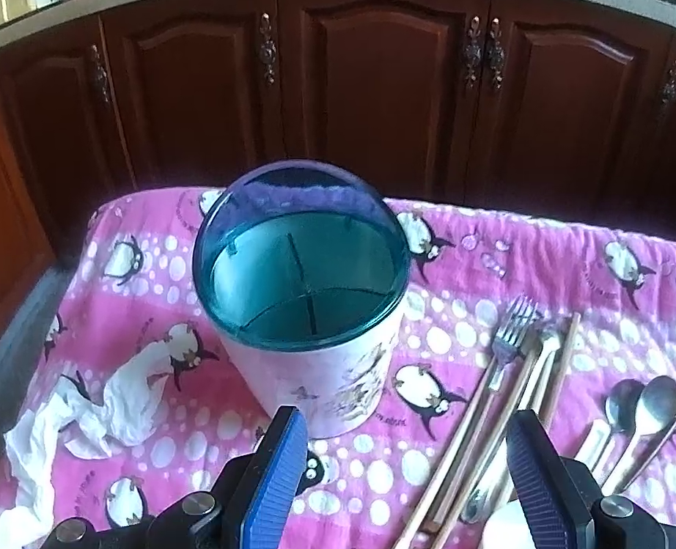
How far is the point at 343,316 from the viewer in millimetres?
251

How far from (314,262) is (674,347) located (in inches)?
12.40

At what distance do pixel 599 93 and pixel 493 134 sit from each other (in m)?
0.250

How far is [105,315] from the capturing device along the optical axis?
14.30 inches

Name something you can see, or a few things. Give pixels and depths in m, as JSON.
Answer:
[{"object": "white floral utensil holder", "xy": [312, 361], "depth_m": 0.216}, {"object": "crumpled white tissue", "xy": [74, 427], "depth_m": 0.273}]

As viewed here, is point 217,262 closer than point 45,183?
Yes

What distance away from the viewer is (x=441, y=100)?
0.845m

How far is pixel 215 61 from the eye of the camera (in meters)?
0.831

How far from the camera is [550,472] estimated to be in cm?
8.1

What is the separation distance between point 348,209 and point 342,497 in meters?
0.178

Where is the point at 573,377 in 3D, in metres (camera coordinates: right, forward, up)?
(0.180, 0.306, -0.078)

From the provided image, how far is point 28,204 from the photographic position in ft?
3.510

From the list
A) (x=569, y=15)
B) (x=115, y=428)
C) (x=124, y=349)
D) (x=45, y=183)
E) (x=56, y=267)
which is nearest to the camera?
(x=115, y=428)

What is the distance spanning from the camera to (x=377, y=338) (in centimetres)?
22.7

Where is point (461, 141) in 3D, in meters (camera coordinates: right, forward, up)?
(0.251, 0.895, 0.284)

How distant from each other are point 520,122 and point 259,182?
0.754 meters

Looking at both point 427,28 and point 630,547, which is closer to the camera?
point 630,547

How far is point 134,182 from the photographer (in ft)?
3.408
